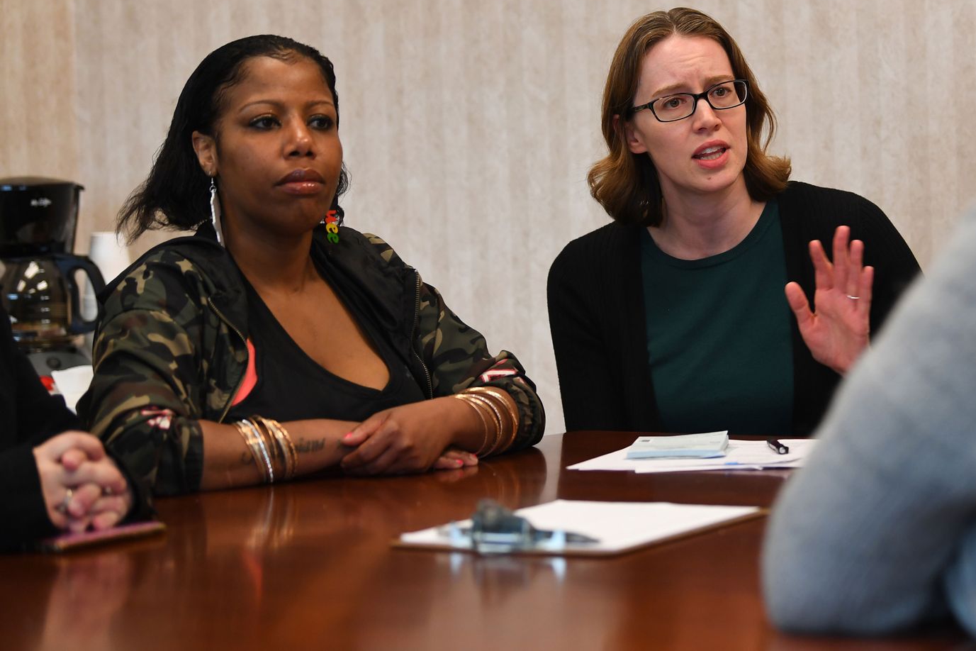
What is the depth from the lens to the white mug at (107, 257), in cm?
350.7
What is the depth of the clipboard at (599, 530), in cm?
215.4
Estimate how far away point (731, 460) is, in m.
2.434
